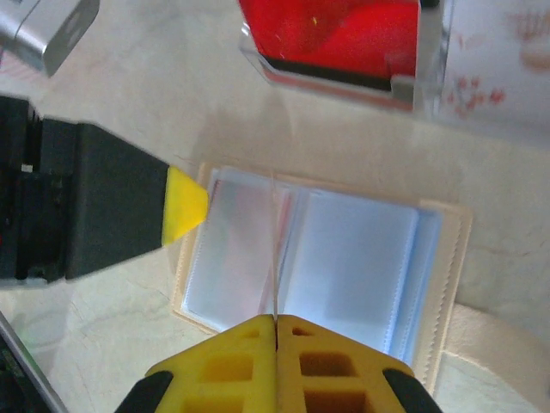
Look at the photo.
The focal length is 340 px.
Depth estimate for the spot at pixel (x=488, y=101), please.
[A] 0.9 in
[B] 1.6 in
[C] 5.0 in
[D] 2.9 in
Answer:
[C] 5.0 in
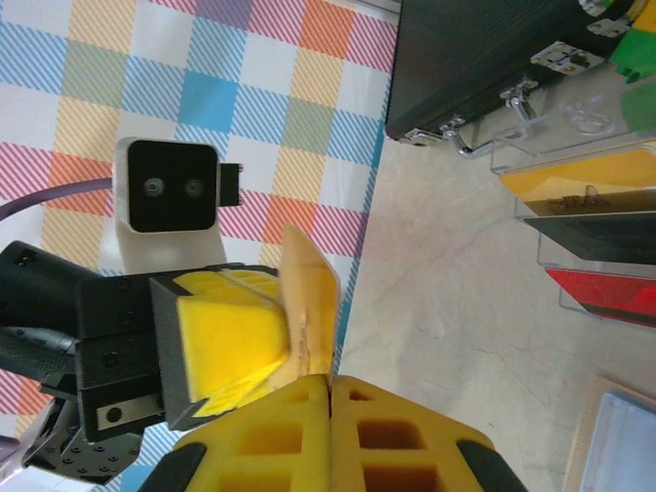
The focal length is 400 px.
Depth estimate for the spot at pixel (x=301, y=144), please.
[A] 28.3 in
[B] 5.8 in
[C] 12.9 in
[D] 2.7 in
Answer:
[A] 28.3 in
